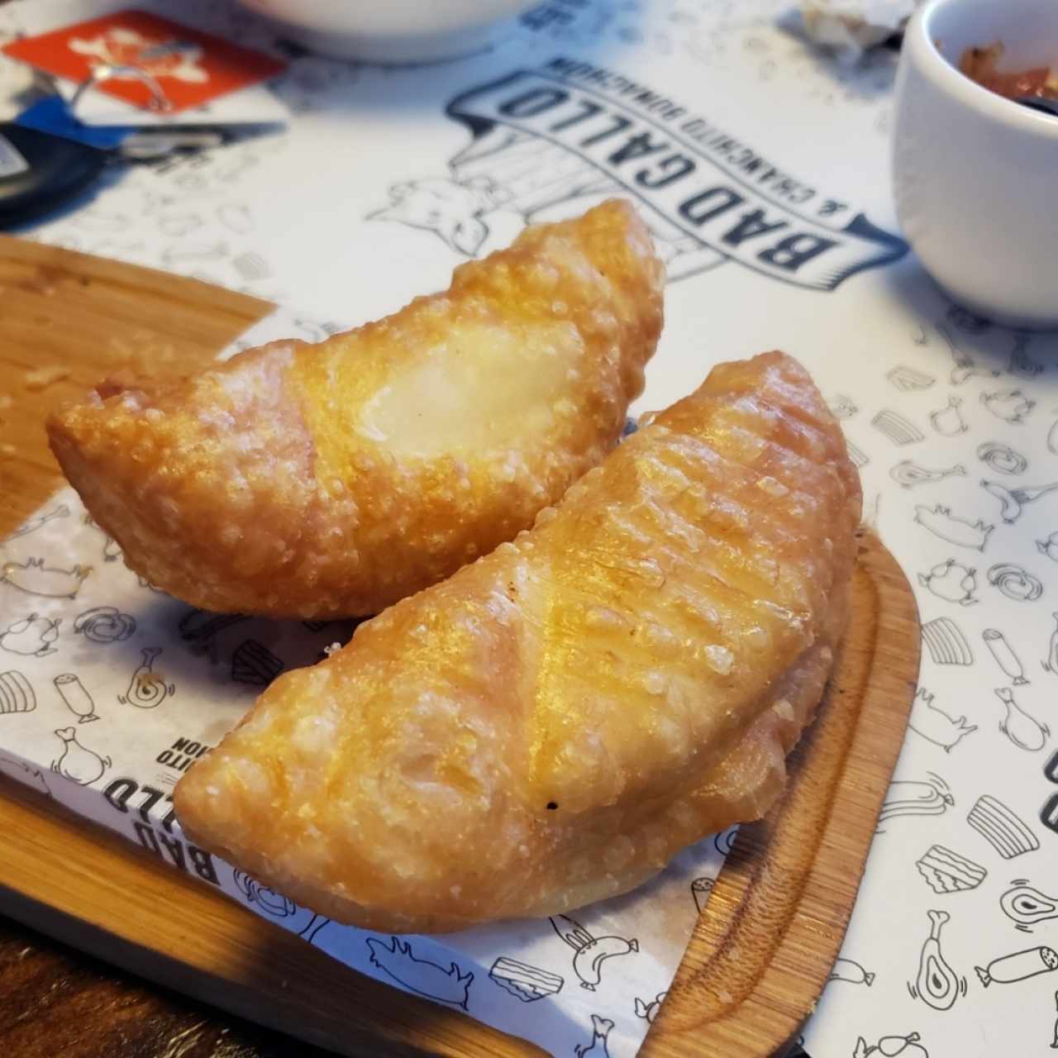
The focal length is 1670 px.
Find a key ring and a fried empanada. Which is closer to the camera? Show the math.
Key ring: at (121, 72), depth ≈ 53.2 cm
Fried empanada: at (561, 681), depth ≈ 30.7 cm
Depths: 30.7 < 53.2
Closer: fried empanada
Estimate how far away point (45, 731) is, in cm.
33.5
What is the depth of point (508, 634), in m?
0.31
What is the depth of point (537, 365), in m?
0.35
